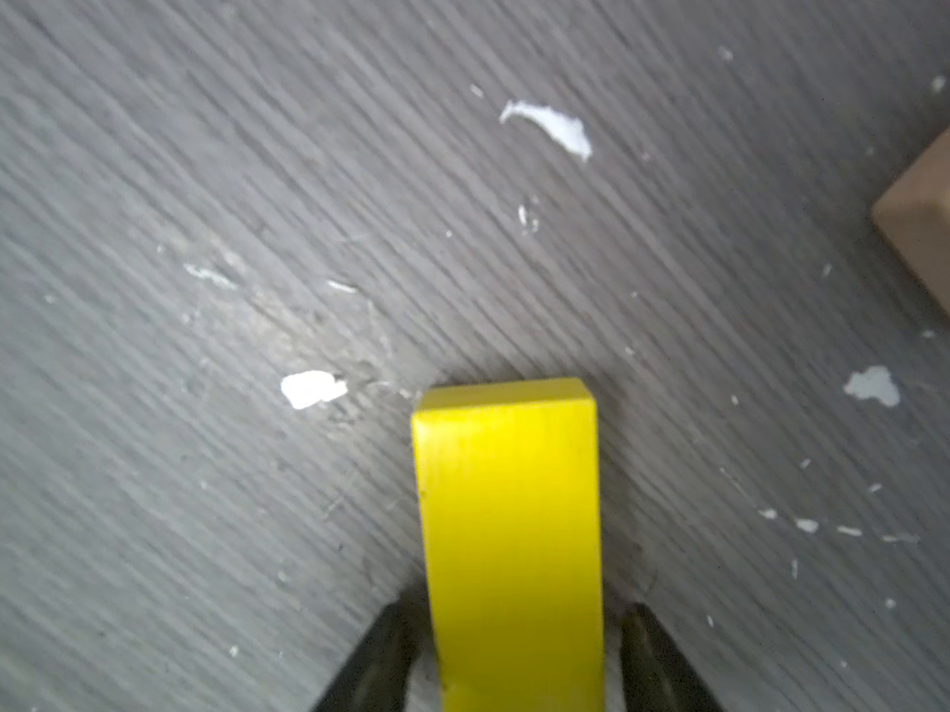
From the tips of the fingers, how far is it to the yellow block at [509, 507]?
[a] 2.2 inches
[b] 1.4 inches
b

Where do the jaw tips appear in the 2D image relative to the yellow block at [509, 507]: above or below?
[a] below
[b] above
a

